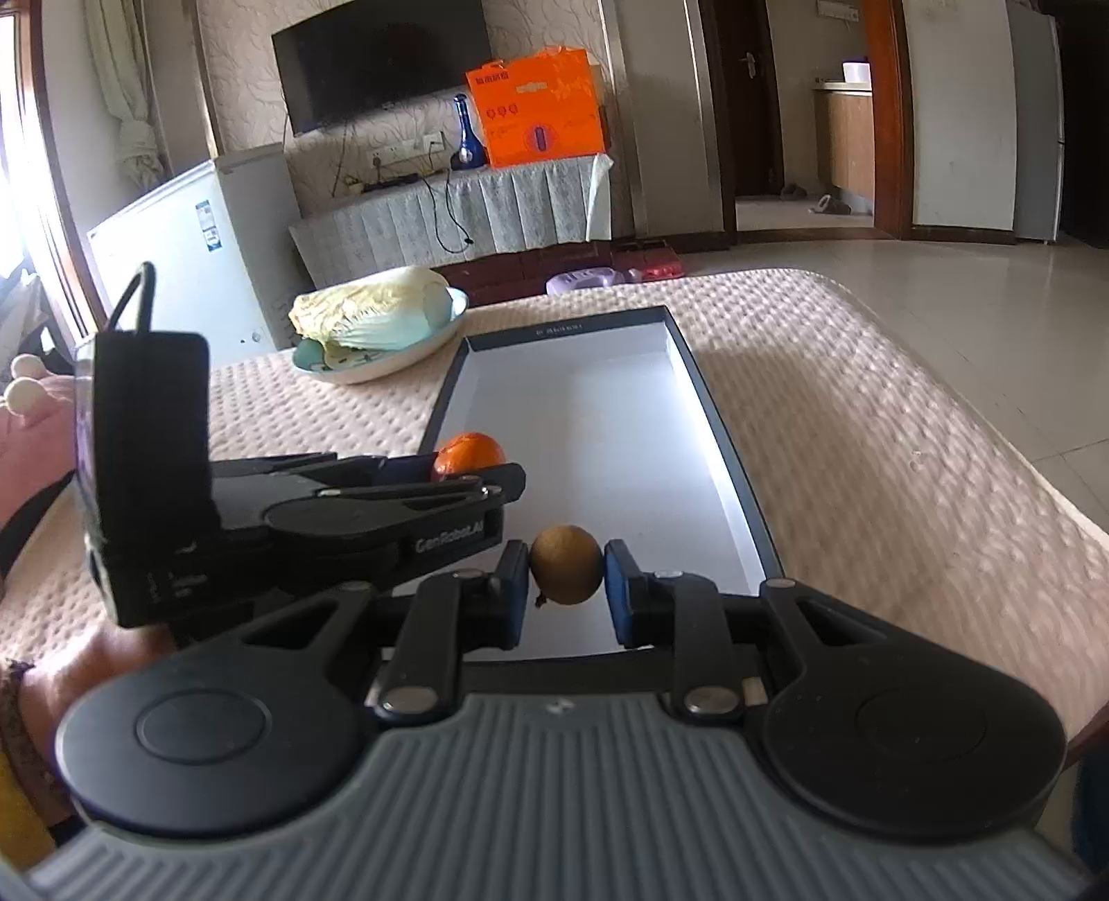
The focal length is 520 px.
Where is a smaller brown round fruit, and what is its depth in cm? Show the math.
Position in the image: (568, 561)
Edge pixels: (566, 525), (566, 604)
Size in pixels = 604 - 525 = 79 px
Actual size ≈ 2.2 cm
Distance from the camera = focal length × actual size / size in pixels = 520 × 2.2 / 79 = 14.5 cm
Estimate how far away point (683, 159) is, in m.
1.87
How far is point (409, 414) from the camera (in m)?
0.42
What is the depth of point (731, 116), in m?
2.69
